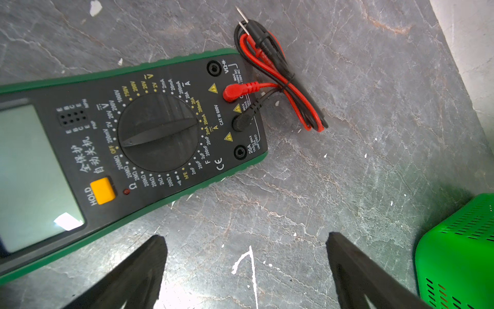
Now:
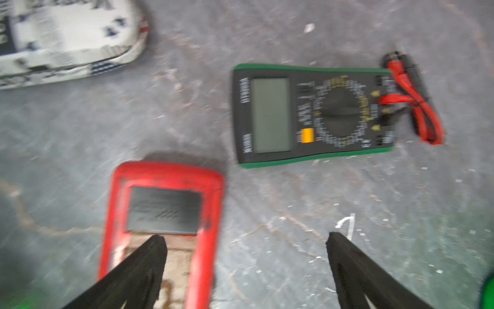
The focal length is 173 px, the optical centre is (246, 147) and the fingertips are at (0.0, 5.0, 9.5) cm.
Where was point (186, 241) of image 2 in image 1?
out of view
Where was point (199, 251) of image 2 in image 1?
out of view
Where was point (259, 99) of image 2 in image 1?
out of view
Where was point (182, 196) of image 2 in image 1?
out of view
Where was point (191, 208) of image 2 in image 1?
out of view
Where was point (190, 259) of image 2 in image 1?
out of view
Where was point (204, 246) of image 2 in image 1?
out of view
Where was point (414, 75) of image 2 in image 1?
[269, 48]
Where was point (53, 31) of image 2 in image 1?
out of view
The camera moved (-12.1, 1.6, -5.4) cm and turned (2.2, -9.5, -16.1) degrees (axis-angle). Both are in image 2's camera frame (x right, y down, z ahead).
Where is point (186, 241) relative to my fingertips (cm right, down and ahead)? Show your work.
In image 1: out of view, so can't triangulate
Depth by eye ≈ 13.9 cm
Right of the camera ≈ -4.9 cm
Down from the camera ≈ 7.1 cm
From the fingertips = (right, down, depth) - fingertips = (-4.9, 7.1, 13.9) - (0.0, 5.0, 9.5) = (-4.9, 2.1, 4.4) cm
Is that point where the fingertips would close? no
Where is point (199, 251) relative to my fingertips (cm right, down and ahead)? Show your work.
In image 1: out of view, so can't triangulate
Depth by eye ≈ 14.1 cm
Right of the camera ≈ -3.9 cm
Down from the camera ≈ 8.0 cm
From the fingertips = (right, down, depth) - fingertips = (-3.9, 8.0, 14.1) - (0.0, 5.0, 9.5) = (-3.9, 3.0, 4.6) cm
Is that point where the fingertips would close? no
